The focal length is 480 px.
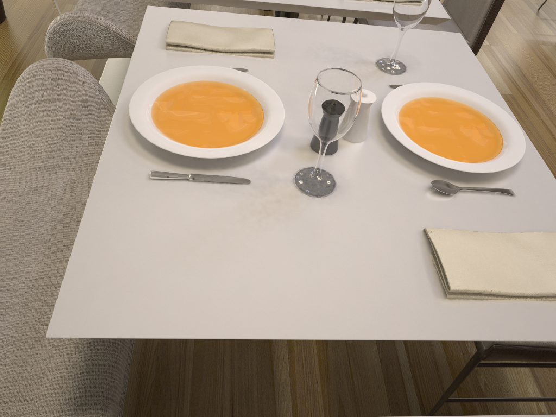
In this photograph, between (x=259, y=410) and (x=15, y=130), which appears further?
(x=259, y=410)

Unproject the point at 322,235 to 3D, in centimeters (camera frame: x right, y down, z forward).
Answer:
(8, 8, 84)

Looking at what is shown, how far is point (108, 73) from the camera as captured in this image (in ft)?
7.80

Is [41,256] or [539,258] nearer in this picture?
[539,258]

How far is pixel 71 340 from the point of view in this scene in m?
0.91

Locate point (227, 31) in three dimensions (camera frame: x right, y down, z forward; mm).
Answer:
(-136, -422, 1293)

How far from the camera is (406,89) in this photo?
45.1 inches

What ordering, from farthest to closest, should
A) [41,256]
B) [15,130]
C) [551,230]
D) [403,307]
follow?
1. [15,130]
2. [41,256]
3. [551,230]
4. [403,307]

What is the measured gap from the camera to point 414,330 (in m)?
0.73

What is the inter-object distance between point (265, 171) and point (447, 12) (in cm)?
181

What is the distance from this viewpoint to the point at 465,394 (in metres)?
1.46

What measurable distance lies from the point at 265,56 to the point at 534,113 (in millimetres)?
1993

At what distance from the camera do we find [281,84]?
116cm

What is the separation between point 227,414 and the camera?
1.34 m

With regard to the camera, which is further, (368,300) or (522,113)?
(522,113)

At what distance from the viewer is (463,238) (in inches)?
33.7

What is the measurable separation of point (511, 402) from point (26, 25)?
2.86 m

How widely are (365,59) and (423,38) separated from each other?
0.25 meters

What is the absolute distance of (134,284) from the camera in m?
0.73

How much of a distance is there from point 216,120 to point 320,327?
489 millimetres

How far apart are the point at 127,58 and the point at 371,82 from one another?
1677mm

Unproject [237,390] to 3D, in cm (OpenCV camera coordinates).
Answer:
(-12, 58, 139)

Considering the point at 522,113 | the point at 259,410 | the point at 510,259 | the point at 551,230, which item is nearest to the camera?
the point at 510,259
